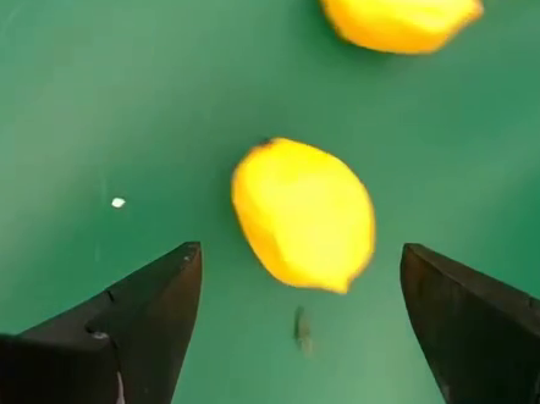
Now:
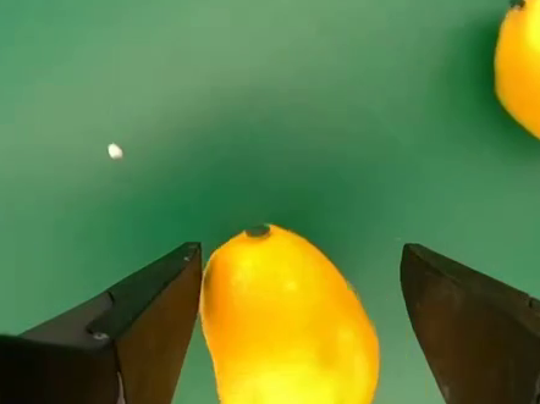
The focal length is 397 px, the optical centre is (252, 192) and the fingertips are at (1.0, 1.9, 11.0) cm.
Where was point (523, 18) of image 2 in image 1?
out of view
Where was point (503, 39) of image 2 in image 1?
[327, 0]
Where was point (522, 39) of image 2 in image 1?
out of view
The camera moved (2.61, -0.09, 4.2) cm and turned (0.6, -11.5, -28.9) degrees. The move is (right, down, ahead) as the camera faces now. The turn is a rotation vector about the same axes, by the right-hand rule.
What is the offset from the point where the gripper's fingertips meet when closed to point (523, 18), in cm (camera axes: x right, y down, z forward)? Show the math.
In image 1: out of view, so can't triangulate
Depth by eye ≈ 11.9 cm
Right of the camera = (x - centre x) · depth / focal length = (523 - 252) · 11.9 / 397 = 8.1 cm
Down from the camera = (y - centre y) · depth / focal length = (18 - 192) · 11.9 / 397 = -5.2 cm
From the fingertips = (right, down, depth) - fingertips = (8.1, -5.2, 11.9) - (1.0, 1.9, 11.0) = (7.1, -7.1, 0.9) cm
If I closed now, would that point be between the fingertips? no
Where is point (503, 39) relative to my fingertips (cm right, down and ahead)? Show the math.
In image 1: (327, 0)
Lens distortion: small
With the camera's turn undone = (327, 0) rotated by (-0.6, 11.5, 28.9) degrees = (502, 74)
Disparity in y = 74 - 39 = 35 px
Pixels from centre = 74 - 192 = -118 px
Depth = (focal length · move down - pixels from centre · move ahead) / disparity = (397 · (-0.09) - (-118) · 4.2) / 35 = (-35.73 - (-495.6)) / 35 = 459.87 / 35 = 13.1 cm
Right of the camera = (x - centre x) · depth / focal length = (503 - 252) · 13.1 / 397 = 8.3 cm
Down from the camera = (y - centre y) · depth / focal length = (39 - 192) · 13.1 / 397 = -5.0 cm
From the fingertips = (right, down, depth) - fingertips = (8.3, -5.0, 13.1) - (1.0, 1.9, 11.0) = (7.3, -6.9, 2.1) cm
If I closed now, would that point be between the fingertips? no
